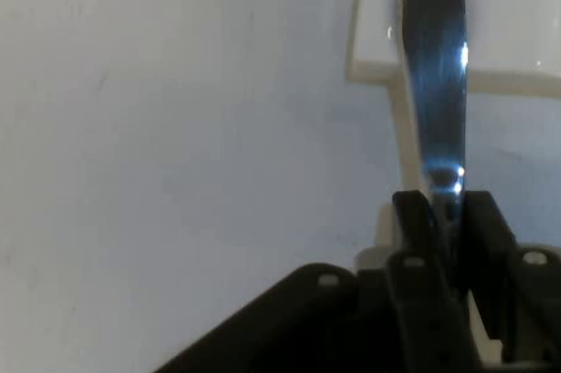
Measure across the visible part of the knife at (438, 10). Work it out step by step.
Actual size ≈ 1.4 cm
Edges: (403, 12), (466, 9)
Size in the image = √((466 - 403)² + (12 - 9)²) = 63 px
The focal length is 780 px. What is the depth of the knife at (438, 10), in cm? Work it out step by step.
Depth = focal length · actual size / size in the image = 780 · 1.4 / 63 = 17.3 cm
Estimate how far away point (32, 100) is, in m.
0.25
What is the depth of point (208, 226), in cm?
22.8
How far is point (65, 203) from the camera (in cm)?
23.7
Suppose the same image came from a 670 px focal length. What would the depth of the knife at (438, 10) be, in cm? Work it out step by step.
Depth = focal length · actual size / size in the image = 670 · 1.4 / 63 = 14.9 cm
